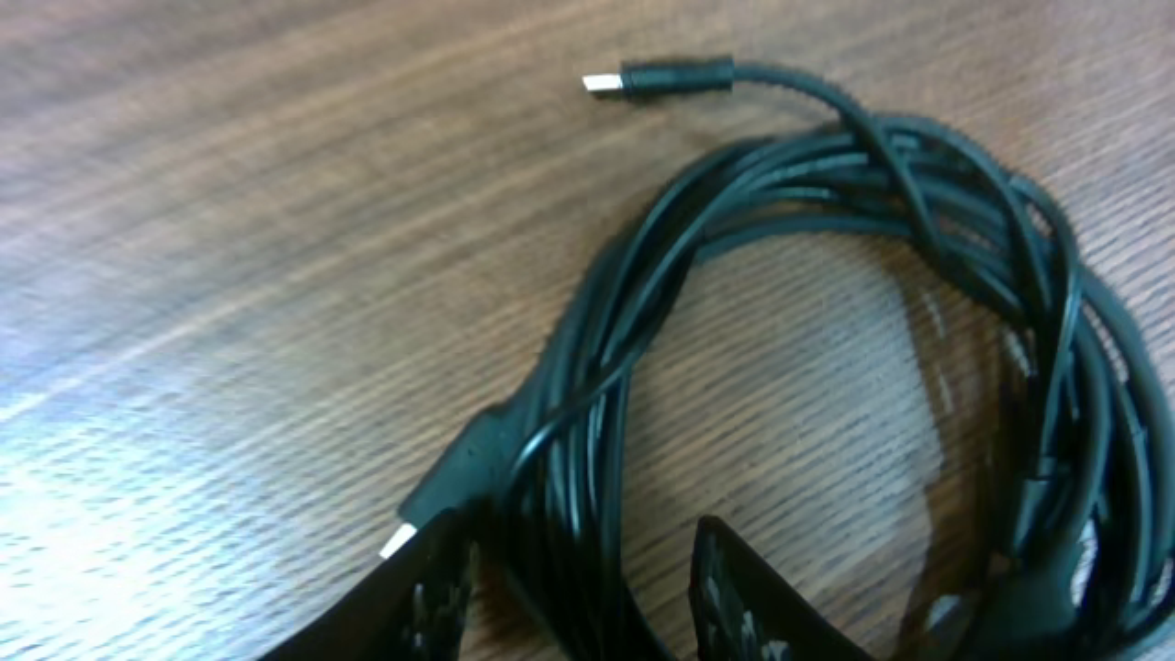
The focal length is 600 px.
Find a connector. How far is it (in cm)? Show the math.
Location: (667, 76)
Edge pixels: (585, 85), (733, 72)
Apparent size = √((733 - 585)² + (85 - 72)²) = 149 px
True size ≈ 3.2 cm
Distance = focal length · true size / apparent size = 600 · 3.2 / 149 = 12.9 cm
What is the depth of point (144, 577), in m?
0.094
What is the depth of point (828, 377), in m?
0.123
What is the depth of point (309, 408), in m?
0.103
